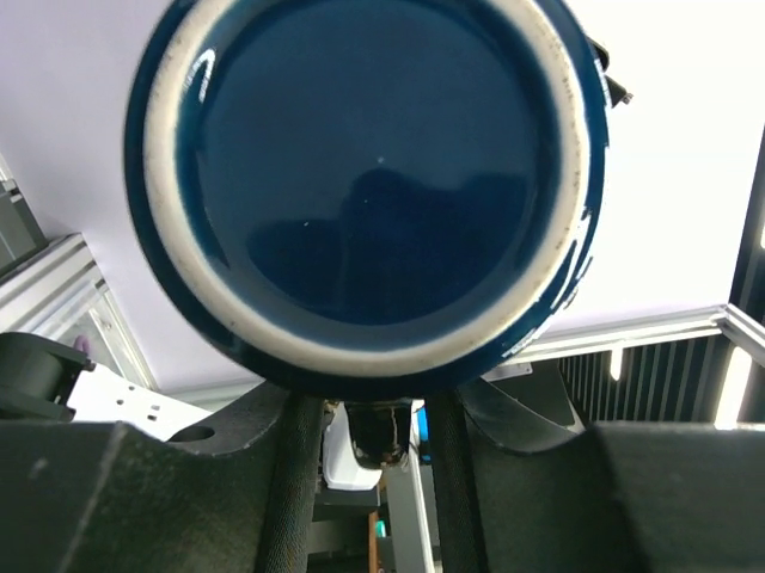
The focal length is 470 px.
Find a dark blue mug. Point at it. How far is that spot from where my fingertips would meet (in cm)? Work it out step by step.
Where the fingertips would meet: pixel (373, 346), depth ≈ 14.9 cm
Dark blue mug: pixel (365, 178), depth ≈ 8.3 cm
Ahead = object depth - fingertip depth = 8.3 - 14.9 = -6.6 cm
Right of the fingertips ≈ 0.0 cm
Down from the fingertips ≈ -3.8 cm
Total distance = sqrt(ahead^2 + right^2 + down^2) = sqrt((-6.6)^2 + 0.0^2 + (-3.8)^2) = 7.6 cm
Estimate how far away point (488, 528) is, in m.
0.060
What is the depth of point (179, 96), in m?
0.078
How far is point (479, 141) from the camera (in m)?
0.082
